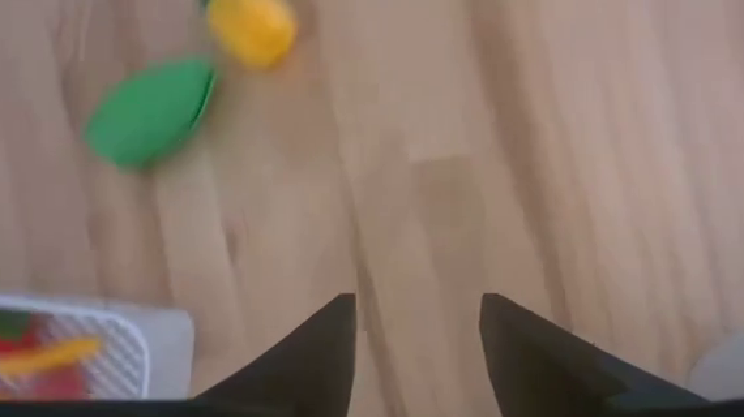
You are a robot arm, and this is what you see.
Input: State whether the gripper appears to the left or right of the yellow pepper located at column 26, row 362 in the photo.
Output: right
Input: Express, in the camera's frame, the shift needed to bring the yellow toy pineapple located at column 252, row 24 to the location of the yellow pepper located at column 26, row 362: left/right, up/down, forward/back. [centimetres] Use signs: + is left and up and forward.
Output: 14.6, -21.3, 0.6
